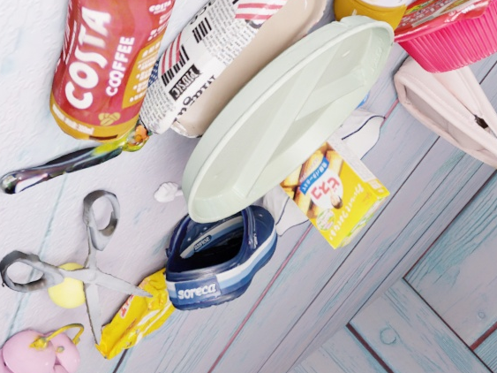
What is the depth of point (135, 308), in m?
0.94
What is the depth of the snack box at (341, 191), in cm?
91.1
